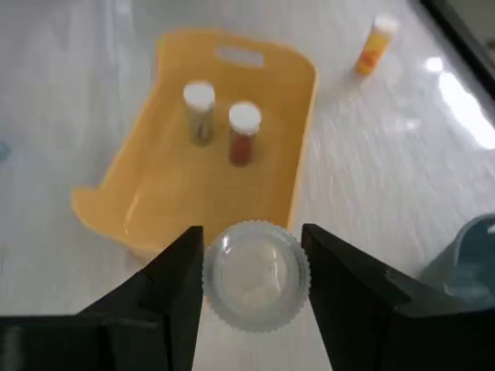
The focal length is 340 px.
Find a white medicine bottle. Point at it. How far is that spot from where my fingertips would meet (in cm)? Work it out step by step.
Where the fingertips would meet: pixel (261, 243), depth ≈ 10.9 cm
White medicine bottle: pixel (254, 274), depth ≈ 8.8 cm
Forward = object depth - fingertip depth = 8.8 - 10.9 = -2.1 cm
Right of the fingertips ≈ -0.4 cm
Down from the fingertips ≈ 0.5 cm
Total distance = √(forward² + right² + down²) = √((-2.1)² + (-0.4)² + 0.5²) = 2.2 cm
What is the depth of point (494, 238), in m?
0.25
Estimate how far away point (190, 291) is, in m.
0.08
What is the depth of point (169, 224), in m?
0.29
